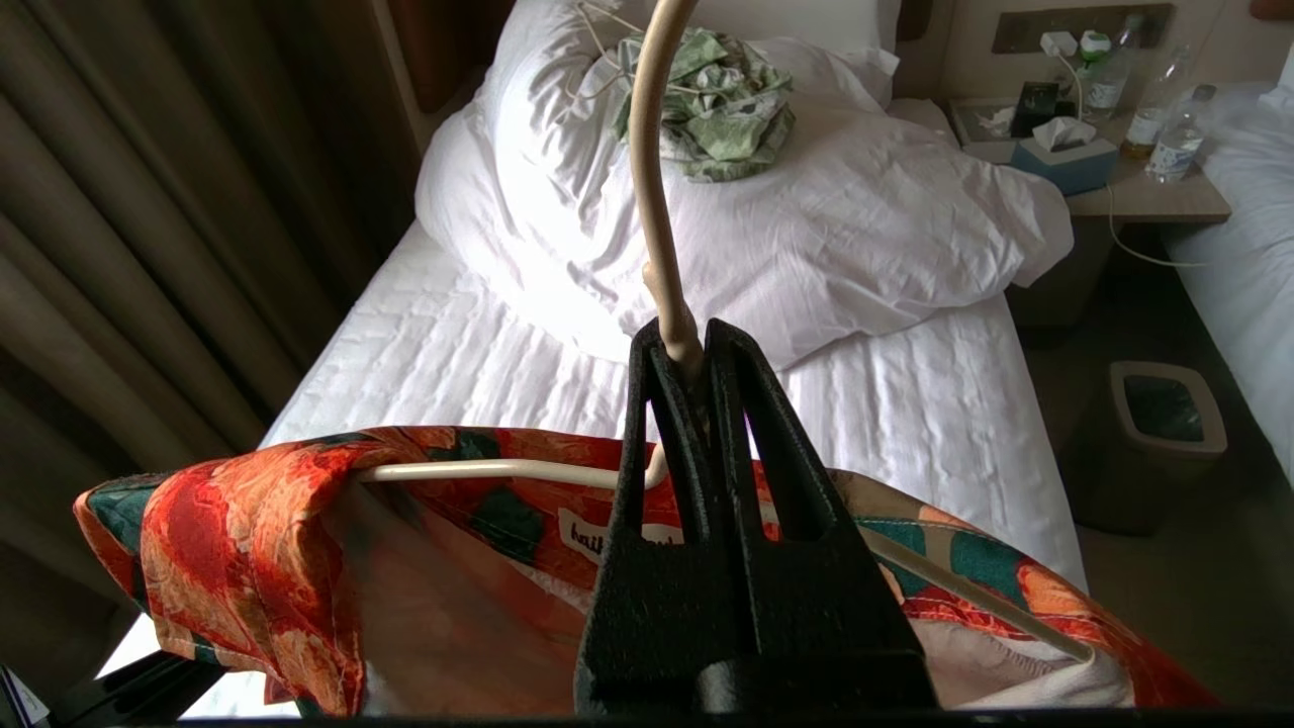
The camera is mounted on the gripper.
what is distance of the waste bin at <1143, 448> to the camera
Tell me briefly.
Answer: 1167 mm, roughly.
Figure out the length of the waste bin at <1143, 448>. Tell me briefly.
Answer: Probably 366 mm.
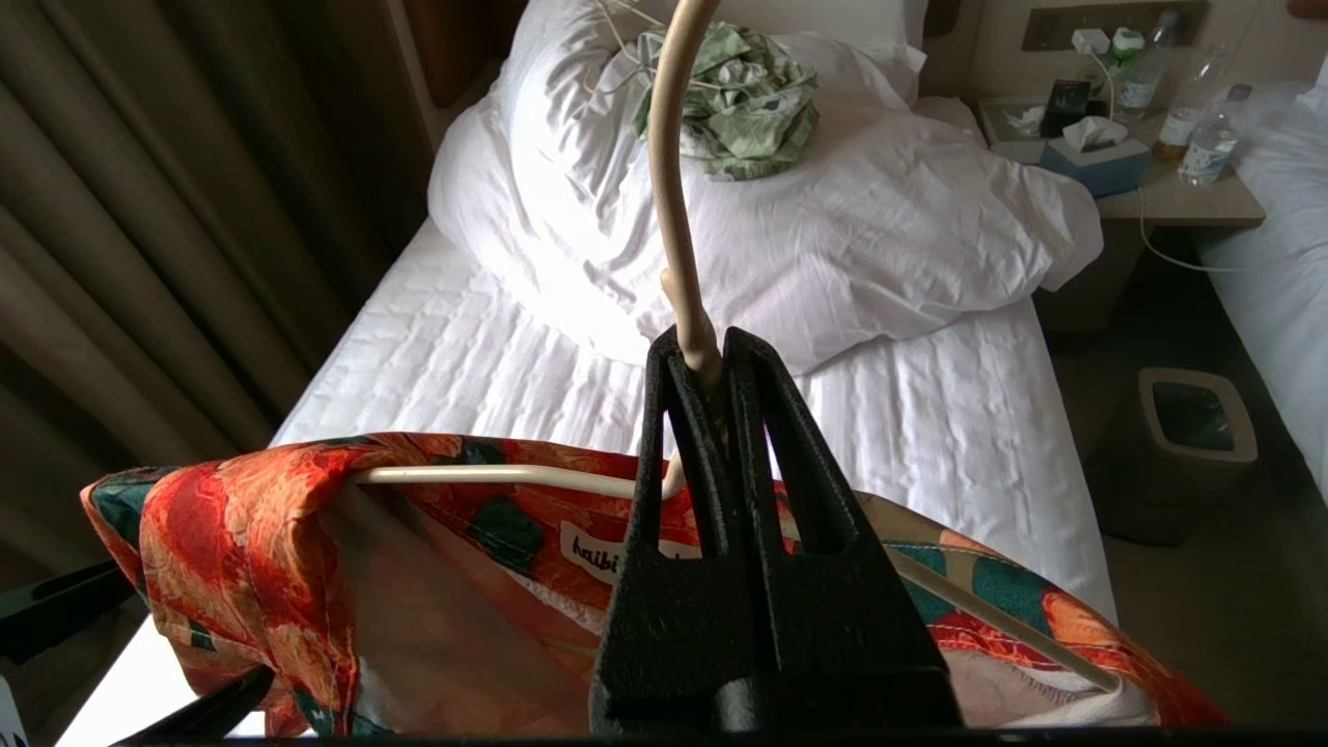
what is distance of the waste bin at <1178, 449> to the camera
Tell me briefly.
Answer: 1164 mm, roughly.
